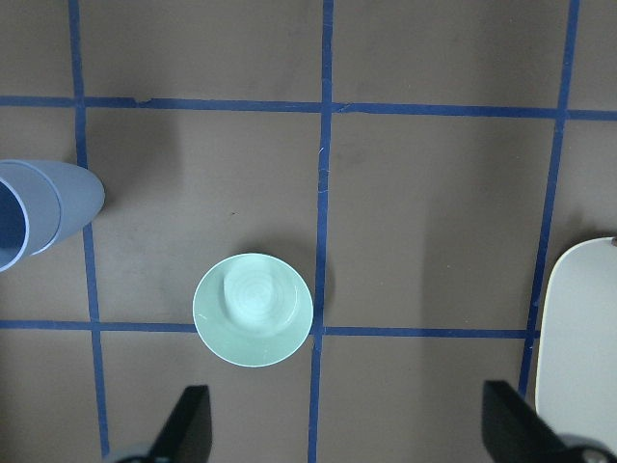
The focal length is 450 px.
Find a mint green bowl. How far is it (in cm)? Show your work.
Position in the image: (252, 309)
Opposite edges: (192, 310), (313, 310)
Span in the image = 313 - 192 = 121 px
Physical span: about 12.0 cm
Depth = focal length * physical span / span in the image = 450 * 12.0 / 121 = 44.6 cm
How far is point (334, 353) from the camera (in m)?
0.499
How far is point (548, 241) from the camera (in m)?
0.474
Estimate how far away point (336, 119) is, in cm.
44.6
